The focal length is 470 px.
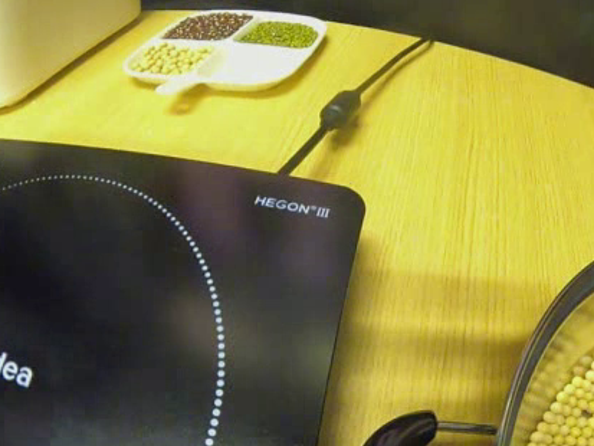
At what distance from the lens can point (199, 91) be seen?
350 millimetres

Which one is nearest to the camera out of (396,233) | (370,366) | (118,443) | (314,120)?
(118,443)

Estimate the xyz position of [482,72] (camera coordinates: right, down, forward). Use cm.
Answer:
(15.8, -16.5, 38.2)

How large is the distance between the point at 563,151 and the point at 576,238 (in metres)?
0.10

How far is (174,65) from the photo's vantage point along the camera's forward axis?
35.2cm

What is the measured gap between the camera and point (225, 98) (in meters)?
0.34

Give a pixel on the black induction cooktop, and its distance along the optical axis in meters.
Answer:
(68, 346), 0.152 meters

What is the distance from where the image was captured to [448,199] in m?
0.27

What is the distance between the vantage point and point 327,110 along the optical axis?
29.0 cm

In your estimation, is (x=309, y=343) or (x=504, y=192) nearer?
(x=309, y=343)

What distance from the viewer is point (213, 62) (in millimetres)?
355

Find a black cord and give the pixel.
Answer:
(350, 101)

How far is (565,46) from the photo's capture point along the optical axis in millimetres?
367

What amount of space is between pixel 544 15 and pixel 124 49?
397 mm

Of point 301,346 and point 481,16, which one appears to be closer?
point 301,346

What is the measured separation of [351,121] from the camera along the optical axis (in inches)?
12.71

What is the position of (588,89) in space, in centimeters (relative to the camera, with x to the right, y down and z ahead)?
(28.0, -17.0, 38.5)

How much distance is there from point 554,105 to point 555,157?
0.284 feet

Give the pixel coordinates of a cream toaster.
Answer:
[33, 15]

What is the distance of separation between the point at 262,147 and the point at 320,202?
11.7cm
